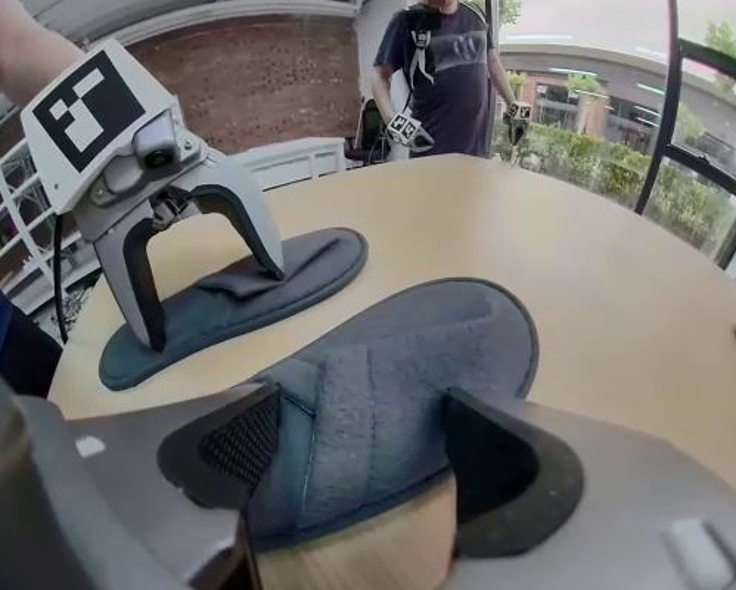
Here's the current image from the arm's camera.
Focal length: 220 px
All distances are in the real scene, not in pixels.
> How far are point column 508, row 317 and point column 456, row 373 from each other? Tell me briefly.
I get 0.046 metres.
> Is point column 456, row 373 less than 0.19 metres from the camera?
Yes
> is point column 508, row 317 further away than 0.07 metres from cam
Yes
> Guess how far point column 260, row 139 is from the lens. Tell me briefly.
2.366 metres, roughly.
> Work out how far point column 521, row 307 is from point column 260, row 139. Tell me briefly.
Roughly 3.432 metres in a straight line.
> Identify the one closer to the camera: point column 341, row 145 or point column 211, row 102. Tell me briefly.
Point column 341, row 145 is the nearer one.
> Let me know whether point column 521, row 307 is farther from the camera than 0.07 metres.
Yes
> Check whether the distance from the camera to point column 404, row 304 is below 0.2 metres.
Yes
